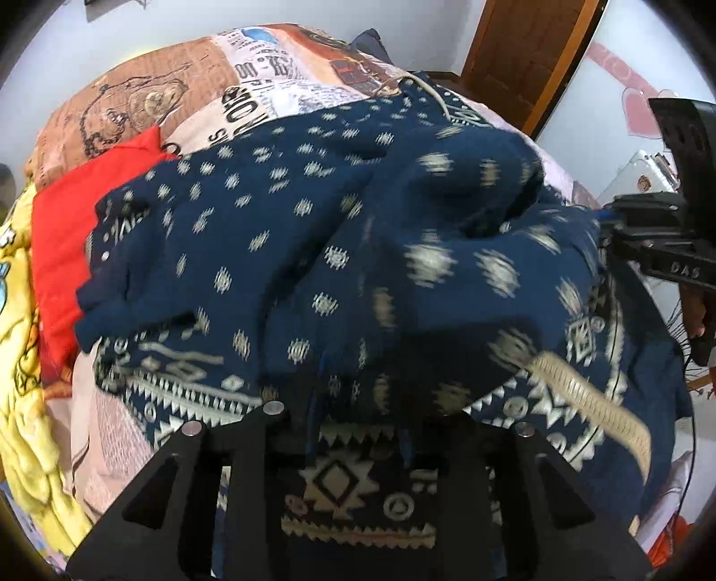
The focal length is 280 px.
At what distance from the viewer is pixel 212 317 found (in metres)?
0.128

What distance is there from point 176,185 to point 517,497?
0.833ft

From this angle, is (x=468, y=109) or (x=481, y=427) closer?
(x=481, y=427)

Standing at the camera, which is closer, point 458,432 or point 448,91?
point 458,432

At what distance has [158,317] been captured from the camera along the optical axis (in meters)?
0.136

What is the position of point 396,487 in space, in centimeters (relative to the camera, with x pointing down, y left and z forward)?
(7.8, -1.5, 8.7)

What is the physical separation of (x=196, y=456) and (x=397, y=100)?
32.1cm

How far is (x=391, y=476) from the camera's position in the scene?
9.0 centimetres

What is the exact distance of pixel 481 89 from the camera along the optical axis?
4.916 feet

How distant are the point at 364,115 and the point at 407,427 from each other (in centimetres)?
24.9

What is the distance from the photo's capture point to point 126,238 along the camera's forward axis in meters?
0.160

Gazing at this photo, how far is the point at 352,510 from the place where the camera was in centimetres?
8.5

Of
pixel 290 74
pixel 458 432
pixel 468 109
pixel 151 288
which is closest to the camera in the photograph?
pixel 458 432

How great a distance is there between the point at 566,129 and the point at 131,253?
1383mm

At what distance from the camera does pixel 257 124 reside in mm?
237

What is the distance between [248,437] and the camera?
6.3 cm

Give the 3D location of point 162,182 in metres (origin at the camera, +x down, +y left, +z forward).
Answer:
(-0.085, 0.155, 0.165)
